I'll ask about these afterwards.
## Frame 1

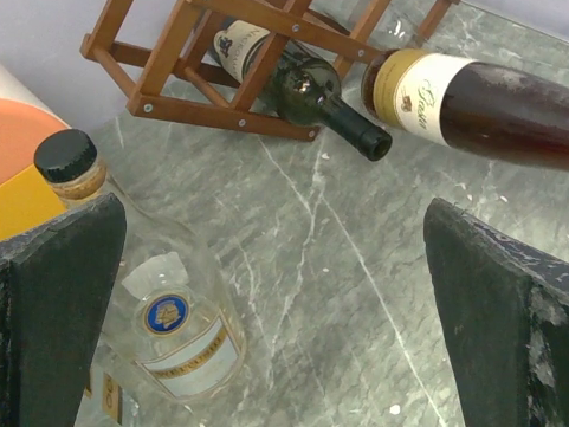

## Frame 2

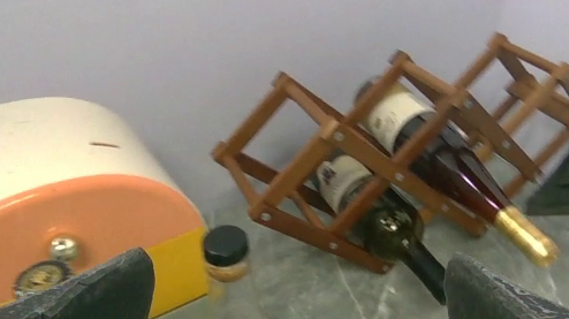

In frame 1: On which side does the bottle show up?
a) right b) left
a)
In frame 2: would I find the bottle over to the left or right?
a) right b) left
a)
